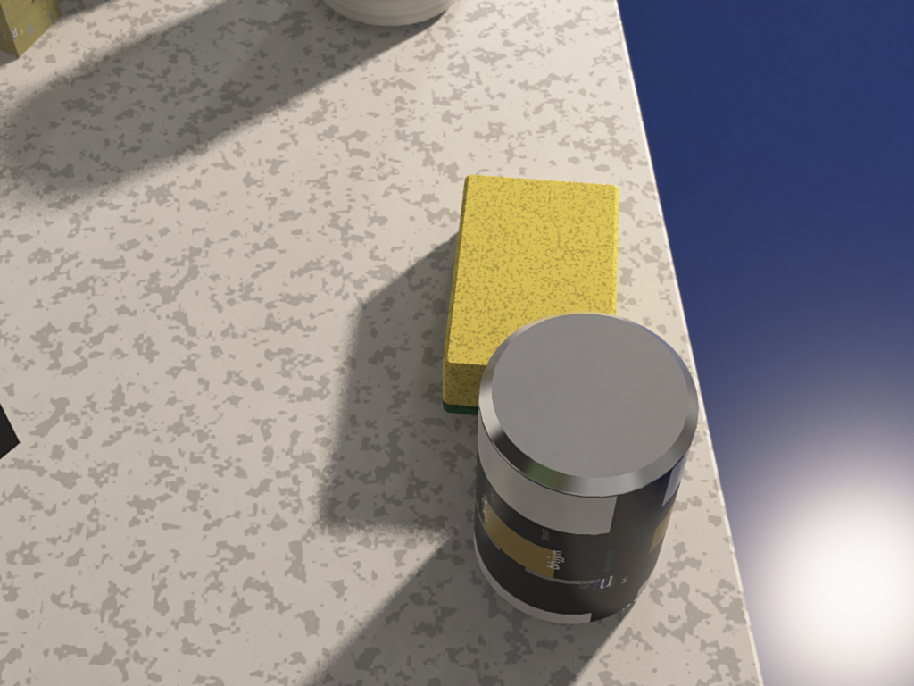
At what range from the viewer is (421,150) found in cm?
65.1

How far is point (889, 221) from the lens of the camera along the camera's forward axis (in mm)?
1817

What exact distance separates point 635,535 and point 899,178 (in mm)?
1559

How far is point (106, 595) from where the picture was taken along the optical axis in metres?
0.51

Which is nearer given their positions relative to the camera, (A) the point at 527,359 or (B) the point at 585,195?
(A) the point at 527,359

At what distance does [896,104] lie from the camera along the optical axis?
76.89 inches

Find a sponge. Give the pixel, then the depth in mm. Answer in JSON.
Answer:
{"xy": [524, 268], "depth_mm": 560}

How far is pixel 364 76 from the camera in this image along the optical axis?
26.84 inches

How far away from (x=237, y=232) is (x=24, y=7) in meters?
0.18

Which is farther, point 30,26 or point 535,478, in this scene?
point 30,26

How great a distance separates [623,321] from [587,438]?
0.164 feet

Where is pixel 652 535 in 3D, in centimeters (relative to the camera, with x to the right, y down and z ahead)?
(6.9, 6.8, 46.0)

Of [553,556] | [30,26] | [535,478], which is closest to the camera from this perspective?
[535,478]

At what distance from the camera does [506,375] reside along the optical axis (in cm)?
43.8

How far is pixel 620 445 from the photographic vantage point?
42.2 cm

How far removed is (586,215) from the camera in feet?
1.90

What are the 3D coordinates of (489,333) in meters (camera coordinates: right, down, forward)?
(0.014, -0.004, 0.540)

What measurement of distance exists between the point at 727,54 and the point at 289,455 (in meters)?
1.63
